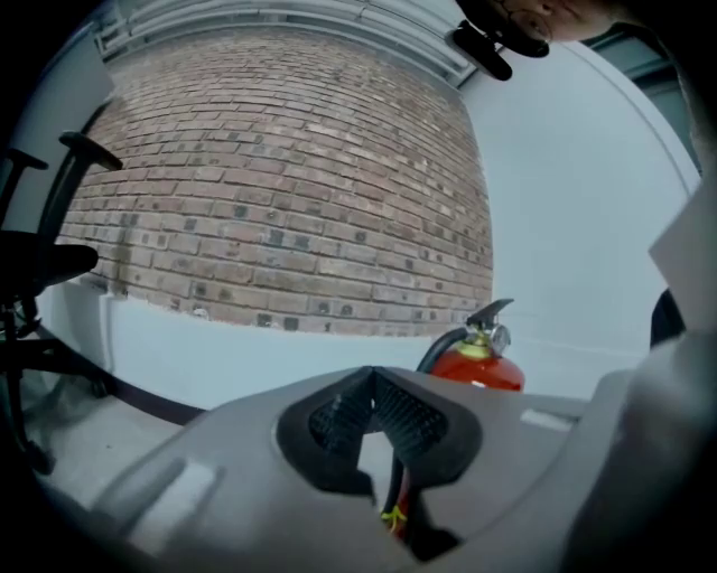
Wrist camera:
Operator: Camera-to-pixel (437, 182) range?
Robot: approximately 67.6 cm
Operator: Depth comparison between pixel (245, 274) and pixel (359, 130): which is farther?
Robot: pixel (359, 130)
Operator: how far away is pixel (253, 351) from the camera in this shot
Robot: approximately 39.2 cm
Operator: Which one's nearer, pixel (281, 152) or pixel (389, 140)?
Robot: pixel (281, 152)
